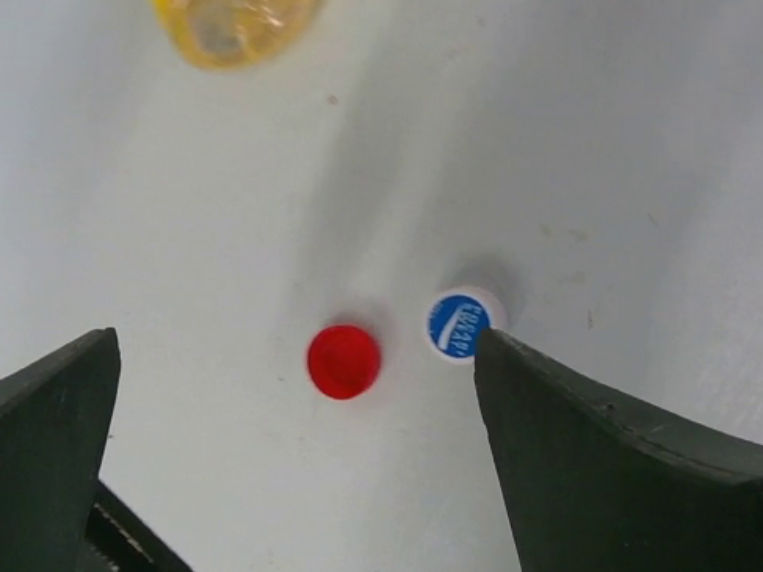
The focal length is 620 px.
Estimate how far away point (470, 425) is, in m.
0.247
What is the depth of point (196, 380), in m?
0.320
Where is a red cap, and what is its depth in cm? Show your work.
Location: (343, 354)
Opposite edges: (343, 325), (343, 398)
Size in the image = 398 - 325 = 73 px
True size: about 3.2 cm
Depth = focal length * true size / size in the image = 620 * 3.2 / 73 = 27.2 cm
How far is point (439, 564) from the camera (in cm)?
25.3
